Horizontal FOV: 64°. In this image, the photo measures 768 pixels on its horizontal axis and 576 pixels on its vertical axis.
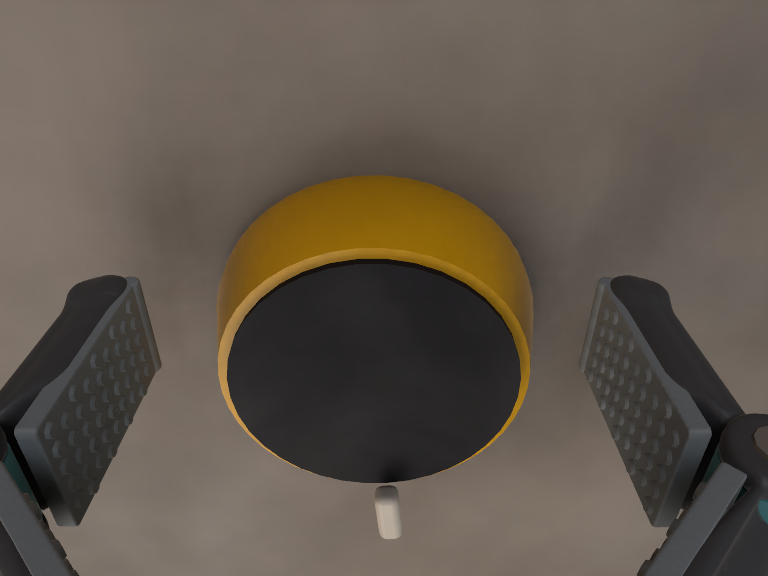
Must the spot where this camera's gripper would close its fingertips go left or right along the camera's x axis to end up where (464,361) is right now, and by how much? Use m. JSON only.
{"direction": "right", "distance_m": 0.021}

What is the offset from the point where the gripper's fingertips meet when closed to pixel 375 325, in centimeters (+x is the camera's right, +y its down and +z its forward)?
(0.1, 0.1, -0.8)

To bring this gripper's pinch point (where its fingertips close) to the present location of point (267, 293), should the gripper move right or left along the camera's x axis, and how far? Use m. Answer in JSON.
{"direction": "left", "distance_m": 0.021}

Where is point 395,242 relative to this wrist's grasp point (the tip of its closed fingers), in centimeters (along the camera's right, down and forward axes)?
(0.5, -1.6, -1.5)

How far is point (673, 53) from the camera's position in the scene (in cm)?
12.3

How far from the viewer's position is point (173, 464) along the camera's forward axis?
19.1 centimetres

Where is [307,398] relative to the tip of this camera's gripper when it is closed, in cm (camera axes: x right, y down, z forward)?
(-1.4, 1.8, 0.4)

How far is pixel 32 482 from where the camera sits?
10.5 centimetres

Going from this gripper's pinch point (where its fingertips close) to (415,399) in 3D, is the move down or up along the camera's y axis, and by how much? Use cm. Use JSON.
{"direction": "down", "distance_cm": 1.8}

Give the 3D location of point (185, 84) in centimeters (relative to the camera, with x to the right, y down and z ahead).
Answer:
(-4.1, -4.2, 12.6)

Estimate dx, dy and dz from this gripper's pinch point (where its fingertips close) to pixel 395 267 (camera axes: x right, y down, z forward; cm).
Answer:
(0.5, -1.1, -1.6)

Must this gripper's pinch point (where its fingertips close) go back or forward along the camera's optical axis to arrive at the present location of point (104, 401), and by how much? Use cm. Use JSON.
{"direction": "back", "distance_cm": 2.2}

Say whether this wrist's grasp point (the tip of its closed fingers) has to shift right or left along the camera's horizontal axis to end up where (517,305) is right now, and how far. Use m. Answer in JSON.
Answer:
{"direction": "right", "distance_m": 0.032}

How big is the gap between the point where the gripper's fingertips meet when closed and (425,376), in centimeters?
1.8

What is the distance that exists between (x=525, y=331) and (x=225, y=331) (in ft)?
0.213

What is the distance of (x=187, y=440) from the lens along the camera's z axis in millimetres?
185

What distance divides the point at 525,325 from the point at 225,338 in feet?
0.215

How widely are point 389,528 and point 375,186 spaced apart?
0.085 meters

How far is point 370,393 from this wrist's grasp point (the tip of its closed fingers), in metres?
0.017

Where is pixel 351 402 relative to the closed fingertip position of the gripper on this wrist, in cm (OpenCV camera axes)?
(-0.4, 1.9, 0.4)
